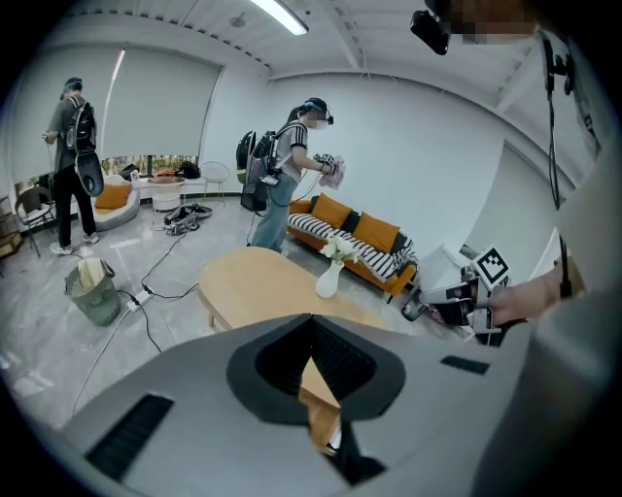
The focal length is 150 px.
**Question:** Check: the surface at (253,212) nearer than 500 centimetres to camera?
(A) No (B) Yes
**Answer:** (B)

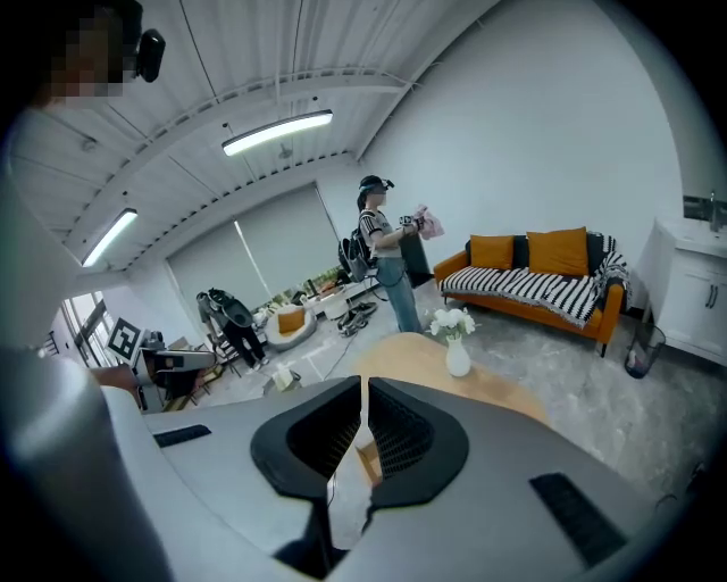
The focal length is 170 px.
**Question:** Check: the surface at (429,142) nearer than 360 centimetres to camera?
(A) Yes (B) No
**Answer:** (A)

